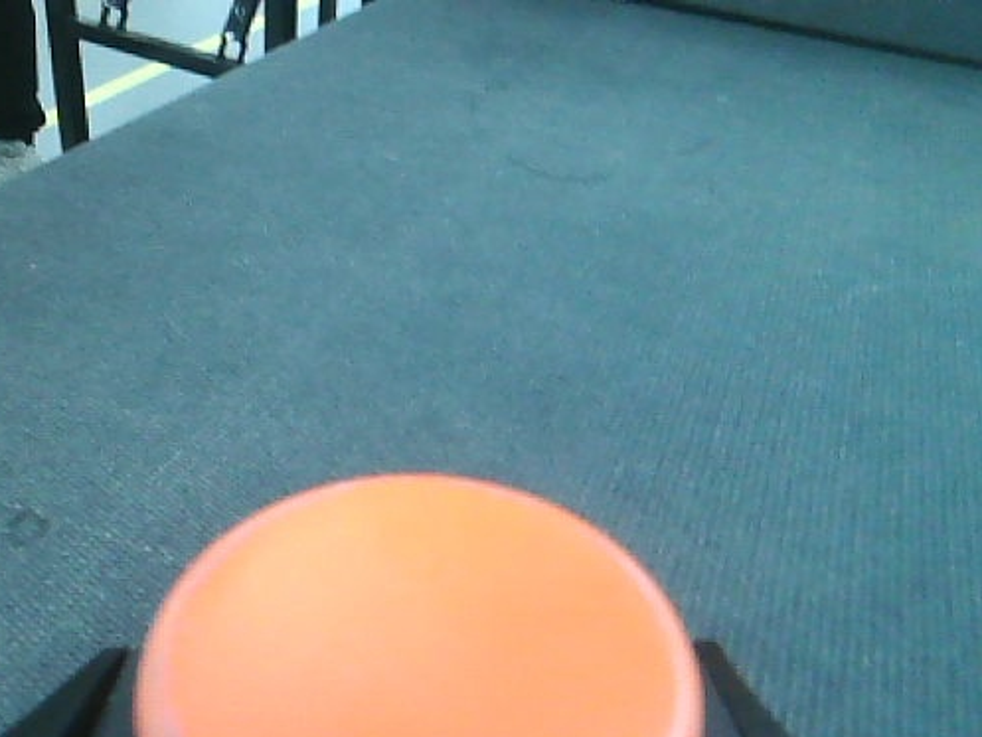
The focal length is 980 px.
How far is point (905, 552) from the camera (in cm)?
25.6
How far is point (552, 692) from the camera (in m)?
0.076
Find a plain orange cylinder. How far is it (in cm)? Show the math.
Pixel: (419, 692)
Edges: (137, 711), (700, 711)
Size in the image = 700 - 137 = 563 px
Real size ≈ 4.2 cm
Distance = focal length · real size / size in the image = 980 · 4.2 / 563 = 7.3 cm
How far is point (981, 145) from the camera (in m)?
0.496
